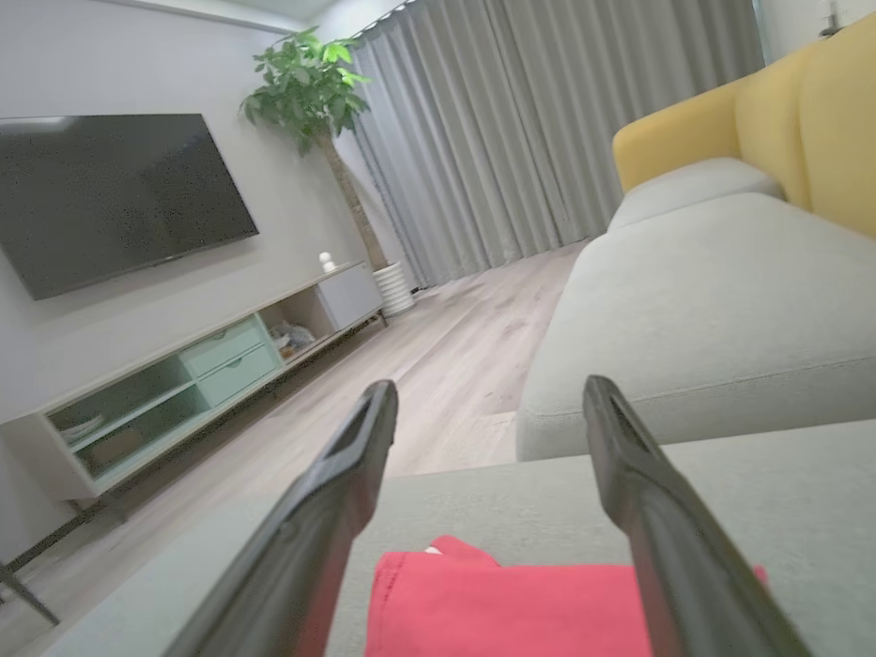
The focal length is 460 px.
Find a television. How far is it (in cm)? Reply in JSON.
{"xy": [100, 198], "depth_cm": 198.8}
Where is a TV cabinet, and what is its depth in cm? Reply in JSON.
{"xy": [194, 374], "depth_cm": 200.9}
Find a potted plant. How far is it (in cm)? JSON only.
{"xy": [307, 76], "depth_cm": 279.0}
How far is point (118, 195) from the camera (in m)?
2.060
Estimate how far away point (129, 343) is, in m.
2.062
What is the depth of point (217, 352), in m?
2.108
